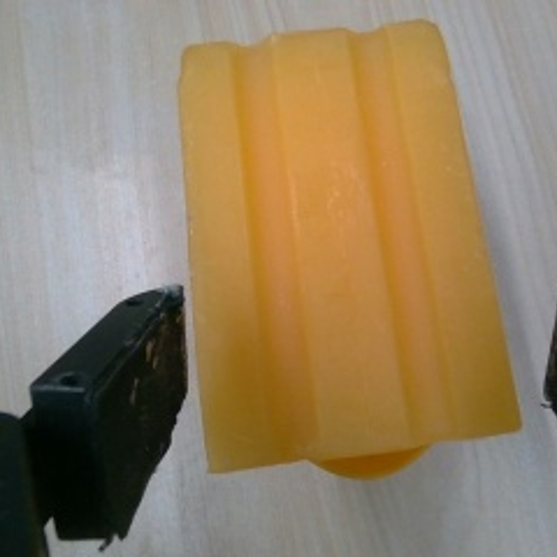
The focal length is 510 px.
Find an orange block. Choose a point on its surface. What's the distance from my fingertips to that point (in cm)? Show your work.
Where the fingertips would meet: pixel (357, 307), depth ≈ 11.2 cm
Orange block: pixel (353, 360), depth ≈ 11.5 cm
Ahead = object depth - fingertip depth = 11.5 - 11.2 = 0.3 cm
Right of the fingertips ≈ 0.0 cm
Down from the fingertips ≈ 1.2 cm
Straight-line distance = √(ahead² + right² + down²) = √(0.3² + 0.0² + 1.2²) = 1.2 cm
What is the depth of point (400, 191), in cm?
12.4
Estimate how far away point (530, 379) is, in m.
0.198
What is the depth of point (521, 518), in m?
0.189
